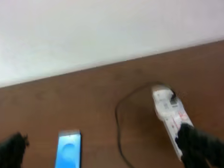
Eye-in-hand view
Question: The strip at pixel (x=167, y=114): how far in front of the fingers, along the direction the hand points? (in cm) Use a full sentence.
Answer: The strip at pixel (x=167, y=114) lies ahead of the gripper tips, along the gripper axis, by 26.4cm.

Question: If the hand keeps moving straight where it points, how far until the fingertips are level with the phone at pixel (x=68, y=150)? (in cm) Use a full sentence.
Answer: To be level with the phone at pixel (x=68, y=150), the gripper must still advance 24.9cm.

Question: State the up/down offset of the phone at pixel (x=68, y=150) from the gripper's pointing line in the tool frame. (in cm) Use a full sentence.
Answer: Relative to where the jaws point in the wrist view, the phone at pixel (x=68, y=150) is 28.3cm down.

